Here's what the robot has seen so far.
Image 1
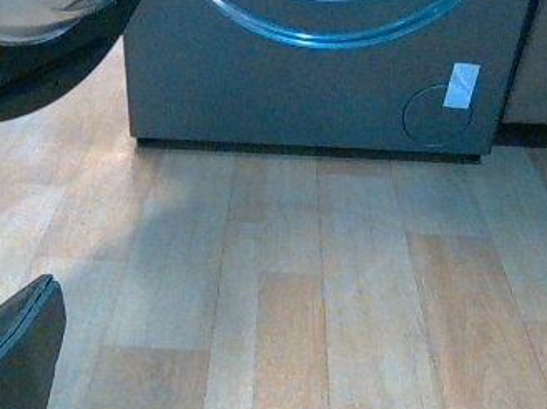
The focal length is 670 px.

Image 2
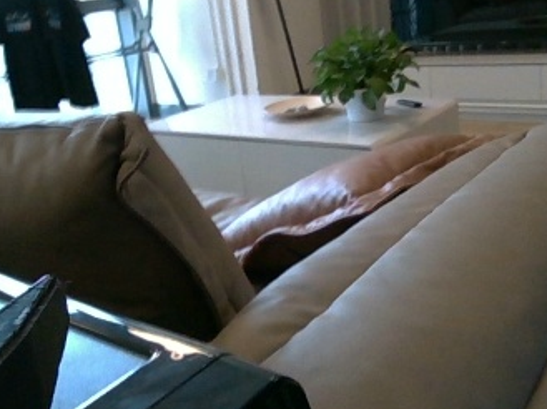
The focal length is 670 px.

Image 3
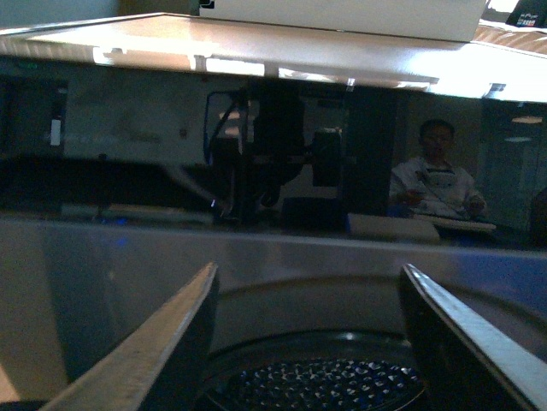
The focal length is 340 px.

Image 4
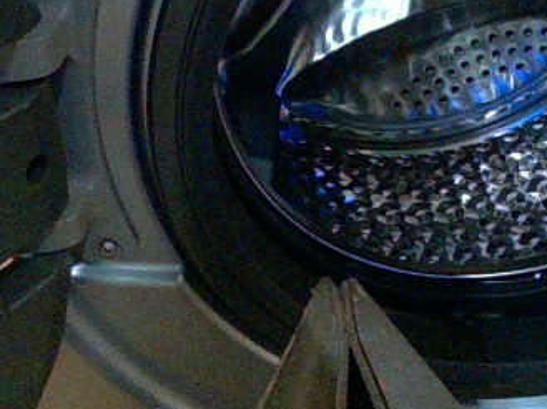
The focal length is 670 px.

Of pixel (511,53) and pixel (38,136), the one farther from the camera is pixel (511,53).
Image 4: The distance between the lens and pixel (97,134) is 29.2 centimeters.
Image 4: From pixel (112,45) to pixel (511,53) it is 60.0 centimeters.
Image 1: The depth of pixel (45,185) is 104.4 centimeters.
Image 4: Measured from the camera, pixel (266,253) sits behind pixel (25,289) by 9.0 centimeters.
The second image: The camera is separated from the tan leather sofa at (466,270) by 62.4 centimeters.
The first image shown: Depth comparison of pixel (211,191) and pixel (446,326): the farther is pixel (211,191).
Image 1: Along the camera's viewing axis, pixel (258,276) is 90.8 centimeters out.
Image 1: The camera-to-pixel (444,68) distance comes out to 102.9 centimeters.
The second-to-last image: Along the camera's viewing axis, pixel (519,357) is 6.4 centimeters out.
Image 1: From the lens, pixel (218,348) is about 80.6 centimeters away.
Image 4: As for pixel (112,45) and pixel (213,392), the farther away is pixel (213,392).
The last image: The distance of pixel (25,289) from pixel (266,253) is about 13.5 centimeters.
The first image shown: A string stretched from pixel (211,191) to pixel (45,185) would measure 26.3 centimeters.
